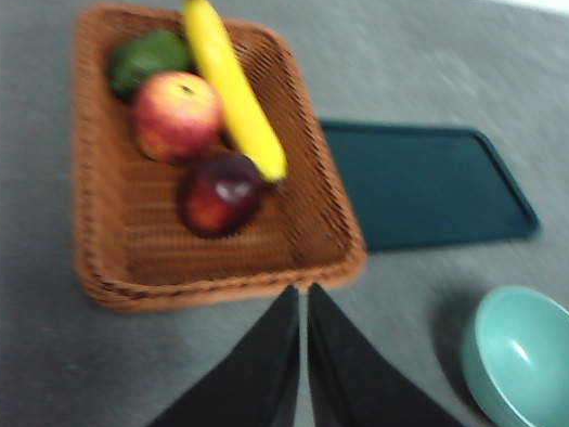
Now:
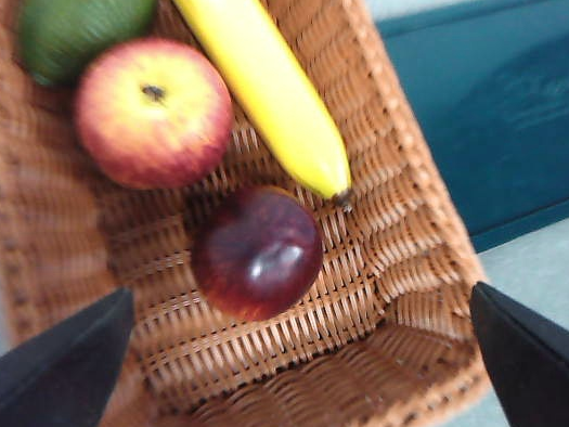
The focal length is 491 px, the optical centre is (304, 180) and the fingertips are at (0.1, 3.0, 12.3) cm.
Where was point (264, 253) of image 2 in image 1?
[228, 181]
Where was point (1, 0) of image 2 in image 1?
[104, 46]
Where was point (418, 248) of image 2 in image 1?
[321, 214]
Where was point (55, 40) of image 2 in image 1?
[133, 66]
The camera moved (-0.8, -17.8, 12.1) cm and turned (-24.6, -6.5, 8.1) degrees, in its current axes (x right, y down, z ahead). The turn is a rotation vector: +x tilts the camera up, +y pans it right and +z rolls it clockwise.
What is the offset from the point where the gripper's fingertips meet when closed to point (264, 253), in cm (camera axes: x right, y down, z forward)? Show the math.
Match in image 1: (228, 181)
Lens distortion: small
Without the rotation = (228, 181) rotated by (24.6, 6.5, -8.1) degrees = (266, -34)
Shift in y = -34 - 253 = -287 px
Pixels from centre = -34 - 180 = -214 px
Depth = (focal length * move down - pixels from centre * move ahead) / shift = (491 * (-17.8) - (-214) * 12.1) / (-287) = (-8739.8 - (-2589.4)) / (-287) = -6150.4 / (-287) = 21.4 cm
Right of the camera = (x - centre x) * depth / focal length = (264 - 304) * 21.4 / 491 = -1.7 cm
Down from the camera = (y - centre y) * depth / focal length = (253 - 180) * 21.4 / 491 = 3.2 cm
From the fingertips = (right, down, depth) - fingertips = (-1.7, 3.2, 21.4) - (0.1, 3.0, 12.3) = (-1.8, 0.2, 9.1) cm
Between the fingers? no
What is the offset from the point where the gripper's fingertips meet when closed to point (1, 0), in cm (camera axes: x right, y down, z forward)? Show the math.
Match in image 1: (104, 46)
Lens distortion: small
Without the rotation = (104, 46) rotated by (24.6, 6.5, -8.1) degrees = (93, -179)
Shift in y = -179 - 0 = -179 px
Pixels from centre = -179 - 180 = -359 px
Depth = (focal length * move down - pixels from centre * move ahead) / shift = (491 * (-17.8) - (-359) * 12.1) / (-179) = (-8739.8 - (-4343.9)) / (-179) = -4395.9 / (-179) = 24.6 cm
Right of the camera = (x - centre x) * depth / focal length = (1 - 304) * 24.6 / 491 = -15.2 cm
Down from the camera = (y - centre y) * depth / focal length = (0 - 180) * 24.6 / 491 = -9.0 cm
From the fingertips = (right, down, depth) - fingertips = (-15.2, -9.0, 24.6) - (0.1, 3.0, 12.3) = (-15.3, -12.0, 12.3) cm
Between the fingers? no
